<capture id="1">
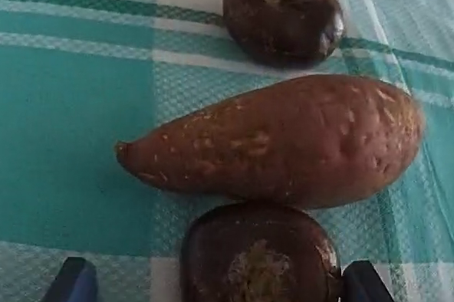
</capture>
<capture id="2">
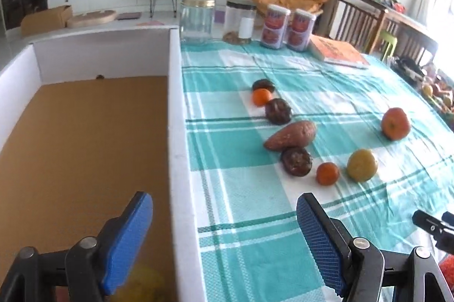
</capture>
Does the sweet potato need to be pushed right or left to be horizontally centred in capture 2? Left
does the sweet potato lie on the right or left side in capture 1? Right
